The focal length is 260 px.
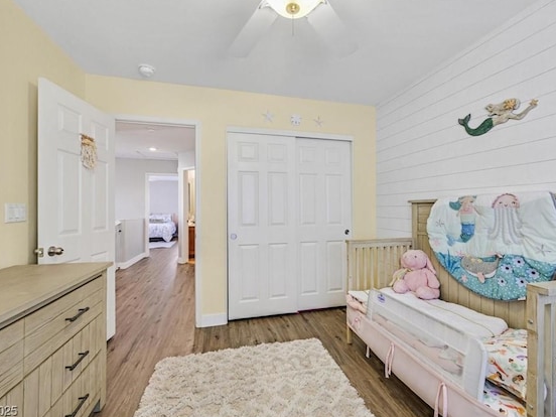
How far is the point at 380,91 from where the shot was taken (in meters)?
2.80

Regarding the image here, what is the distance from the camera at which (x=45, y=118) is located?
5.56 feet

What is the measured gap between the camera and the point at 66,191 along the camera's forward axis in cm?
186

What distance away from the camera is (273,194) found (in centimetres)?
292

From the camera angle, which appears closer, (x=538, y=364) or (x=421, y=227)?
(x=538, y=364)

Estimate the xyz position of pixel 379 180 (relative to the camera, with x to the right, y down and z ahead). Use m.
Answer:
(1.24, -0.34, 3.18)

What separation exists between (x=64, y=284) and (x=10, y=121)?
114 cm

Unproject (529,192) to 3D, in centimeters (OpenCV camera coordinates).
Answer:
(153, -9, 157)

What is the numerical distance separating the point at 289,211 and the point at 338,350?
1.43 metres

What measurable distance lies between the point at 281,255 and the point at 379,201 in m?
1.36

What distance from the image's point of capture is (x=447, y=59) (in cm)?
217

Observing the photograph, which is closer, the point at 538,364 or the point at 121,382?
the point at 538,364

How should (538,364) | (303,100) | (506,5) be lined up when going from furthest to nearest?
1. (303,100)
2. (506,5)
3. (538,364)

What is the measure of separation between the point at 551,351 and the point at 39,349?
1979 millimetres

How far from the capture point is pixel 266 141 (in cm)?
289

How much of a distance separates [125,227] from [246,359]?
4.44 metres

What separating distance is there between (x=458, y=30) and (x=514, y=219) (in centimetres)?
135

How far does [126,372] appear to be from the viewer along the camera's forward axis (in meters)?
1.92

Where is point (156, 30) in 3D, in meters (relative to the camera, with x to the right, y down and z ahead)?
(-0.85, -1.26, 1.87)

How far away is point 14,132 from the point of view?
5.29 feet

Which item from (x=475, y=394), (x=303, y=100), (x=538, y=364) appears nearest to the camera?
(x=538, y=364)

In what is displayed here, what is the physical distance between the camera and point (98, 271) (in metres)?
1.45

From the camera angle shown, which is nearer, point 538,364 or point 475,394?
point 538,364
